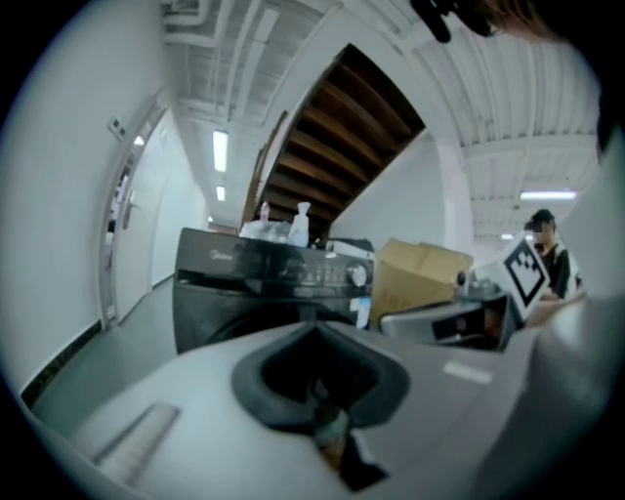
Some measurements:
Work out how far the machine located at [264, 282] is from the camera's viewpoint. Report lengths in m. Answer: 0.323 metres
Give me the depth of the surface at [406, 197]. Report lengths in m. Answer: 1.493 metres
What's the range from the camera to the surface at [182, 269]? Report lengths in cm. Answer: 25.4 centimetres
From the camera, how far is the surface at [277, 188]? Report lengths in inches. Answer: 70.0 inches
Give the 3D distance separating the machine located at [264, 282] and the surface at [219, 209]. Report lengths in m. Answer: 4.708 metres
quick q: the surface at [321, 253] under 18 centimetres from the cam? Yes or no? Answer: no
